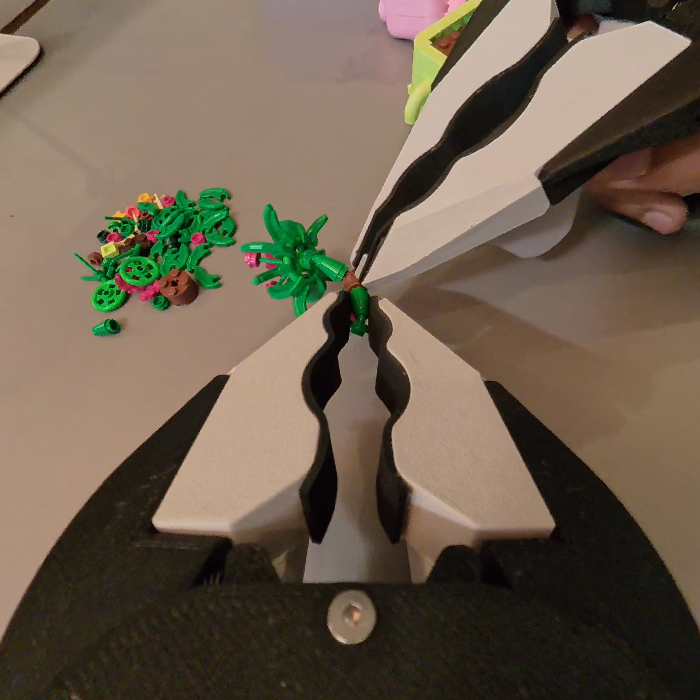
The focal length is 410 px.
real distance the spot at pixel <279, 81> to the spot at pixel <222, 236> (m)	0.14
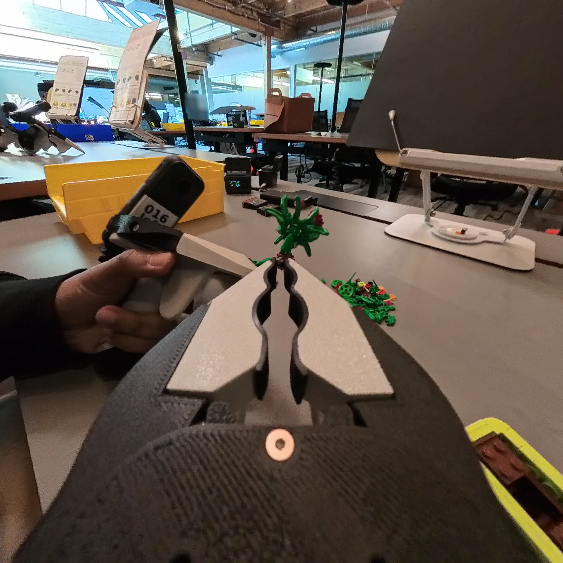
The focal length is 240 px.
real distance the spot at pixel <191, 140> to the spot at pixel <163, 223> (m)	1.59
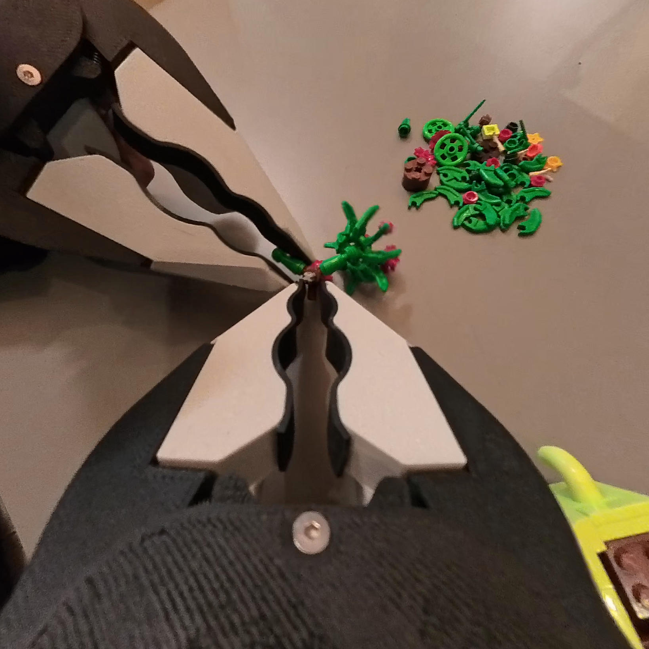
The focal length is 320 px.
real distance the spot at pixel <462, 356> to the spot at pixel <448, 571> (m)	0.12
